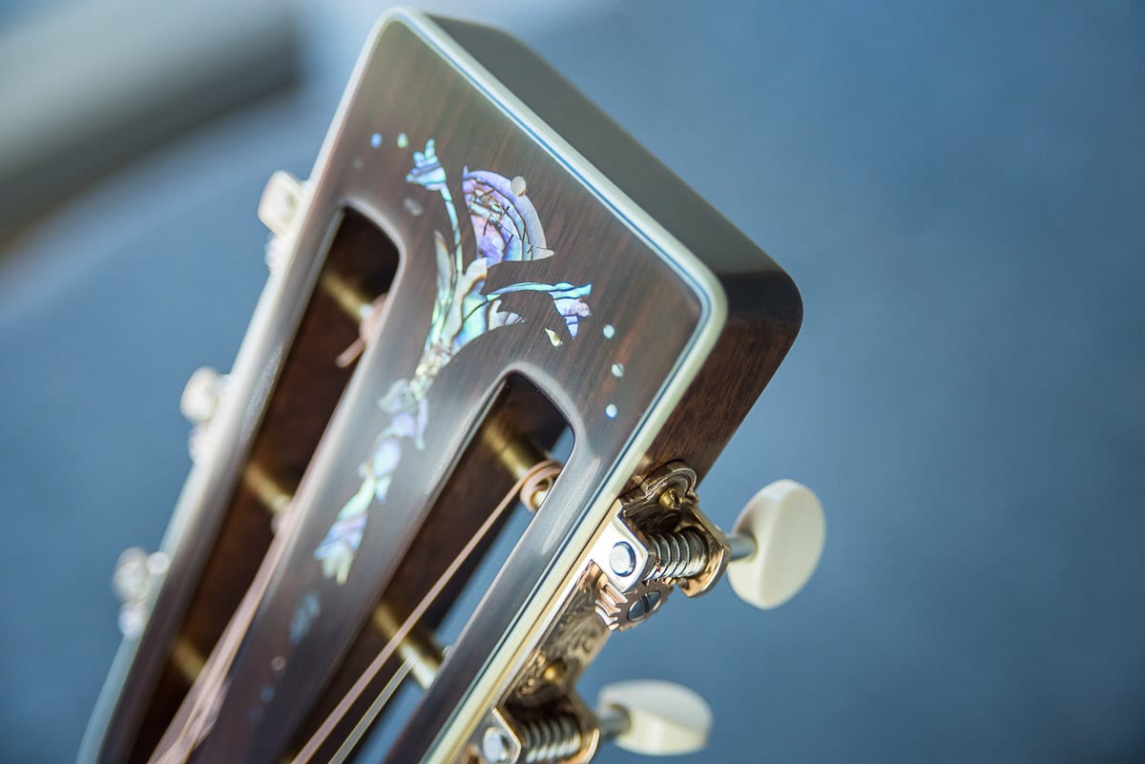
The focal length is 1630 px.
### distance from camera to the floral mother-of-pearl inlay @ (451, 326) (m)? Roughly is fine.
It's 0.25 metres away.

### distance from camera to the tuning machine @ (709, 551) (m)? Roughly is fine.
It's 0.23 metres away.

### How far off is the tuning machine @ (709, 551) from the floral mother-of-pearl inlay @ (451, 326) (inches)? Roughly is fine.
Approximately 2 inches.

